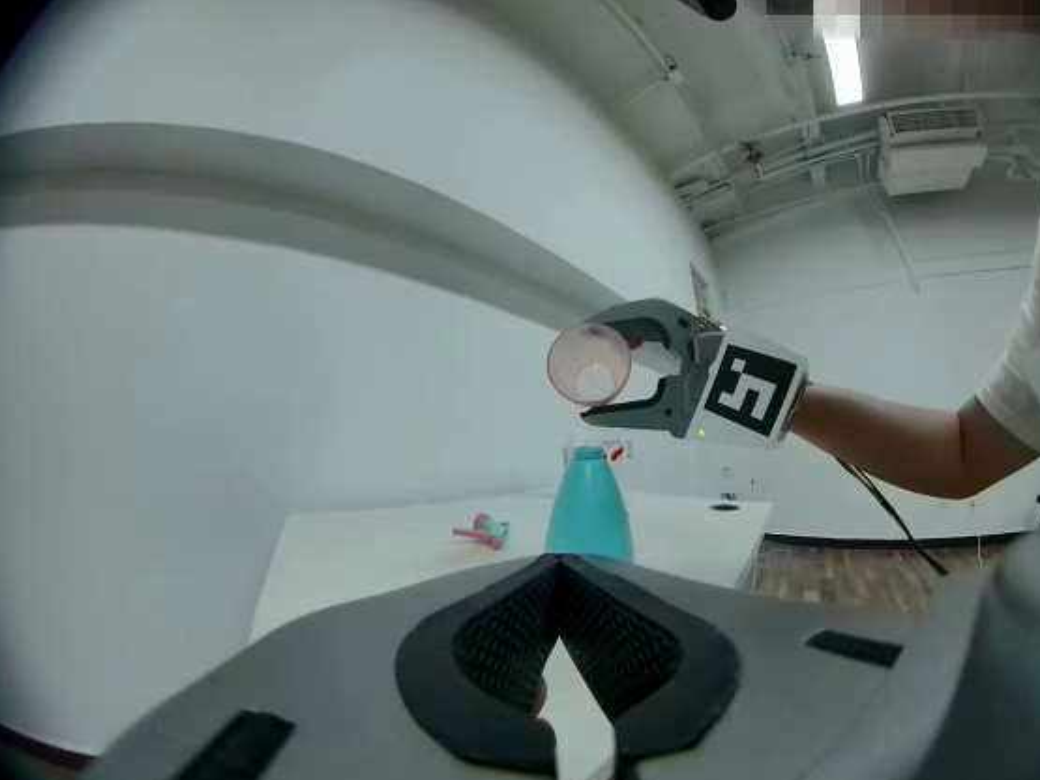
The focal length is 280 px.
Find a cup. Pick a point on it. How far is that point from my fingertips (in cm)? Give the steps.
Where the fingertips would meet: pixel (576, 549), depth ≈ 11.0 cm
Cup: pixel (587, 364), depth ≈ 26.8 cm
Ahead = object depth - fingertip depth = 26.8 - 11.0 = 15.8 cm
Right of the fingertips ≈ 2.1 cm
Down from the fingertips ≈ -10.6 cm
Distance = √(ahead² + right² + down²) = √(15.8² + 2.1² + (-10.6)²) = 19.1 cm
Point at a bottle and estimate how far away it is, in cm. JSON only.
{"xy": [591, 501], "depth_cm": 21.4}
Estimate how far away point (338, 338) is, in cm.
52.5
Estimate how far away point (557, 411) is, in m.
0.98
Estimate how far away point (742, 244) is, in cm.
221.5
